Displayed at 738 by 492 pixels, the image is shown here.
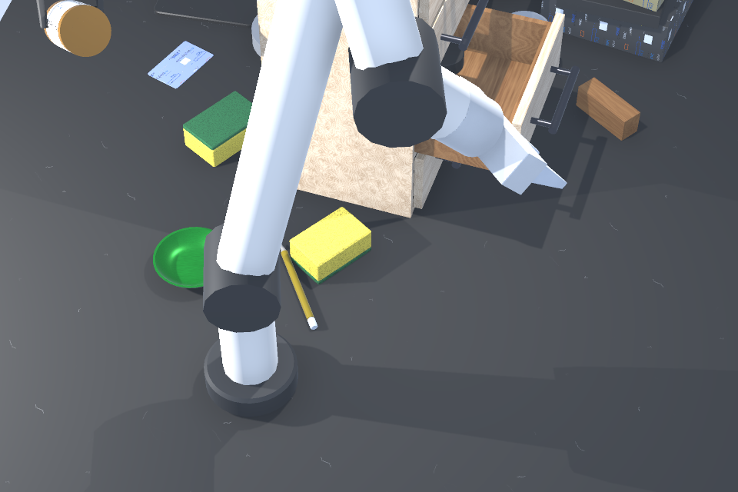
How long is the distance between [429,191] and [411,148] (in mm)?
127

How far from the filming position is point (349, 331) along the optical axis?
1.906 metres

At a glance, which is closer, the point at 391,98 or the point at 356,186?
the point at 391,98

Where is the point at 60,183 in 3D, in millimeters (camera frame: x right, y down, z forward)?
(-413, -84, 2070)

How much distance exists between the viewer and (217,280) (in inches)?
65.41

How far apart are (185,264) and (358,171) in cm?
25.2

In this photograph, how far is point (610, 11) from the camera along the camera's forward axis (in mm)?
2174

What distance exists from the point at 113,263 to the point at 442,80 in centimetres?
70.6

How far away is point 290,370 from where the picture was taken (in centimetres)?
182.4

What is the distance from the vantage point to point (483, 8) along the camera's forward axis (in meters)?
1.899

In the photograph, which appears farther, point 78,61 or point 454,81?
point 78,61

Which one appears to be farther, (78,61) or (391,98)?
(78,61)

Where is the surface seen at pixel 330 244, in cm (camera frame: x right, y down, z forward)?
(-4.9, -0.2, 194.9)

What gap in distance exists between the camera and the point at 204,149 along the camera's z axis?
2.076m

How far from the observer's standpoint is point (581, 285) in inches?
76.91

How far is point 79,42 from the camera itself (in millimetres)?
1790

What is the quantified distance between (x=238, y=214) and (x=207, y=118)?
1.705ft
